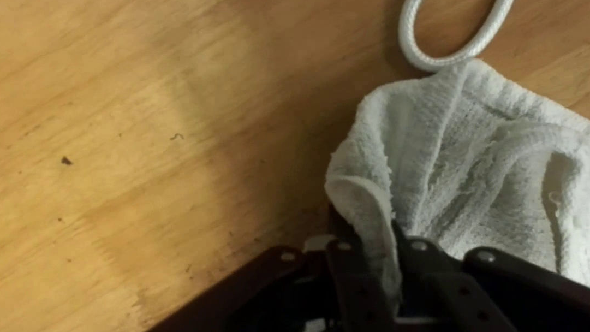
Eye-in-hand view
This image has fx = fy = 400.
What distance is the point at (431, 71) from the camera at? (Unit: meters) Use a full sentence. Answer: In this image, the depth of the point at (431, 71) is roughly 0.168m.
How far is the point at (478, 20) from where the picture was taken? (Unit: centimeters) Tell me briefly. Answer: The point at (478, 20) lies at roughly 16.6cm from the camera.
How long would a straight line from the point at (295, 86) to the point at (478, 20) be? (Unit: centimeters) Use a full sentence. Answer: In the real scene, the point at (295, 86) and the point at (478, 20) are separated by 7.9cm, point to point.
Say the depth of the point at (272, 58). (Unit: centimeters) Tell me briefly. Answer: The point at (272, 58) is at a depth of 16.9cm.
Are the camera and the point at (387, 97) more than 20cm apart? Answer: No.
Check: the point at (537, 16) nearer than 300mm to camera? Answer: Yes.
